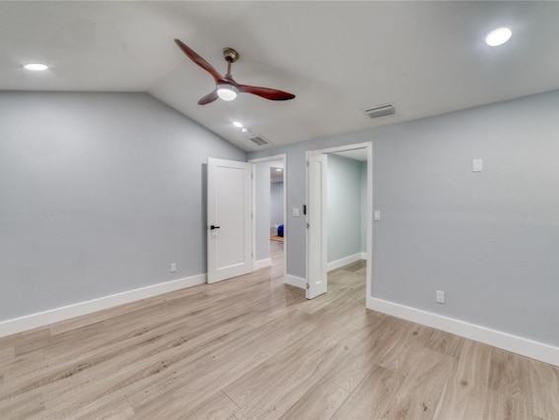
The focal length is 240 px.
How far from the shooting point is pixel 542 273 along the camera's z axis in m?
2.04

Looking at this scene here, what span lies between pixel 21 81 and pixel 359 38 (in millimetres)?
3401

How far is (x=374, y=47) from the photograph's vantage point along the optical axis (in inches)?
78.9

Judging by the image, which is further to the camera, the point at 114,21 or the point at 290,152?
the point at 290,152

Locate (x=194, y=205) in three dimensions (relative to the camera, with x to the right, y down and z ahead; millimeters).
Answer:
(-1432, -86, 4157)

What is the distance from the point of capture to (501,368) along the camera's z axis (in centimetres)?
197

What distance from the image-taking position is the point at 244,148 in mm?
4680

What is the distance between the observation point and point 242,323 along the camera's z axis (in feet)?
9.41

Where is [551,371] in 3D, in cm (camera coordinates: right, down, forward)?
(231, 137, 191)

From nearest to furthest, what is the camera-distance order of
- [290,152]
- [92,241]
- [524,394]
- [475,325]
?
[524,394] → [475,325] → [92,241] → [290,152]

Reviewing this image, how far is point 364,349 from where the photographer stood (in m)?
2.29

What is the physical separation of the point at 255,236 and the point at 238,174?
136 cm

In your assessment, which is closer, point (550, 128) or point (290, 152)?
point (550, 128)

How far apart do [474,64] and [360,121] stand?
1.26 meters

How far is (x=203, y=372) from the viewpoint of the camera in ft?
6.80

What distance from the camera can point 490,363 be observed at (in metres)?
2.03

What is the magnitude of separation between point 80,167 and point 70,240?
0.91m

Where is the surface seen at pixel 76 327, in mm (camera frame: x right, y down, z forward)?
(-2330, 1347, 2897)

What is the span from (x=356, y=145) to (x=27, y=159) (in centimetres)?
393

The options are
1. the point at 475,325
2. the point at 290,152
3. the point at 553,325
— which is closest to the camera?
the point at 553,325

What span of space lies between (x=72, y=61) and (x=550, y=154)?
4.57m

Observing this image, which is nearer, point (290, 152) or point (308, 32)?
point (308, 32)

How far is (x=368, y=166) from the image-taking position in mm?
3100
